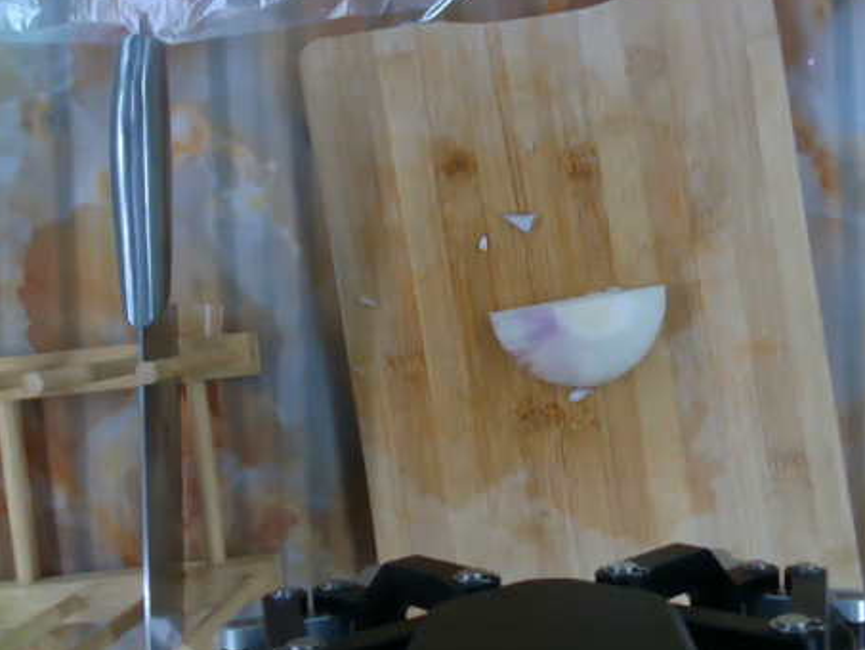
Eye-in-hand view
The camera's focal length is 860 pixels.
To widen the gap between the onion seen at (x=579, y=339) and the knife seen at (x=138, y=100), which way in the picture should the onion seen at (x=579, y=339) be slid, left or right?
right
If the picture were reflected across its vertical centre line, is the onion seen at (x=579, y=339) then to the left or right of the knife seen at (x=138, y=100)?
left
